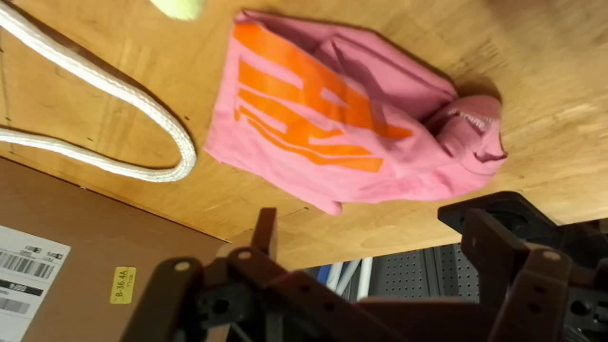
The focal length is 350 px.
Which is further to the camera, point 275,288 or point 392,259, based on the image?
point 392,259

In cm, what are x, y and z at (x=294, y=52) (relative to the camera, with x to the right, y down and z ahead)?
(-0.6, -6.5, 18.7)

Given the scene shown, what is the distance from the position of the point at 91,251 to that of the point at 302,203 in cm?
30.8

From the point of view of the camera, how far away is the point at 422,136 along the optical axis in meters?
0.192

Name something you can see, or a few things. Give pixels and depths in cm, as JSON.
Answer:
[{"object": "cardboard box", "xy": [143, 247], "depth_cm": 51.1}]

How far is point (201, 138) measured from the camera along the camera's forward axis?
1.061ft

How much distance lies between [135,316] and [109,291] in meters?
0.459

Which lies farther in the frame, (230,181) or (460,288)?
(460,288)

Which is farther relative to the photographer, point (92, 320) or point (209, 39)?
point (92, 320)

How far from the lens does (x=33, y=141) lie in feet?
1.245

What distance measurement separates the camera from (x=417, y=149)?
0.644ft

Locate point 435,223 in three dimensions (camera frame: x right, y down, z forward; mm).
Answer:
(139, 53, 372)

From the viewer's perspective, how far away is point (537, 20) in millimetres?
168

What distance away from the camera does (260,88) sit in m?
0.204

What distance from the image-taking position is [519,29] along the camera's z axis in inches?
6.85

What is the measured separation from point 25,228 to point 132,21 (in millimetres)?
377

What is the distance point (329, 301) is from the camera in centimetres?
8.6

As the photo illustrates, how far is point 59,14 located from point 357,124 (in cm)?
20.7
